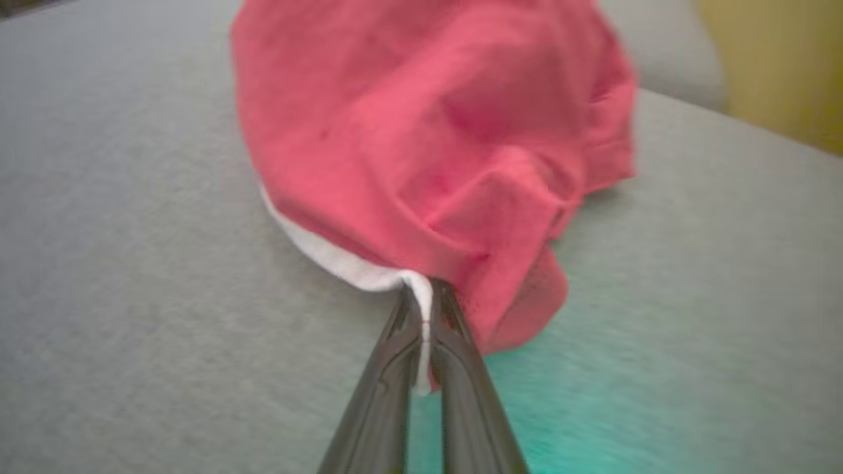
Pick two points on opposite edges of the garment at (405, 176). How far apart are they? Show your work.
Actual size ≈ 15.2 cm
Opposite edges: (259, 176), (627, 176)
Apparent size = 627 − 259 = 368 px
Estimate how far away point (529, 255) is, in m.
0.09
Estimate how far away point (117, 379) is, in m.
0.10
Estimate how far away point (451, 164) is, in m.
0.10
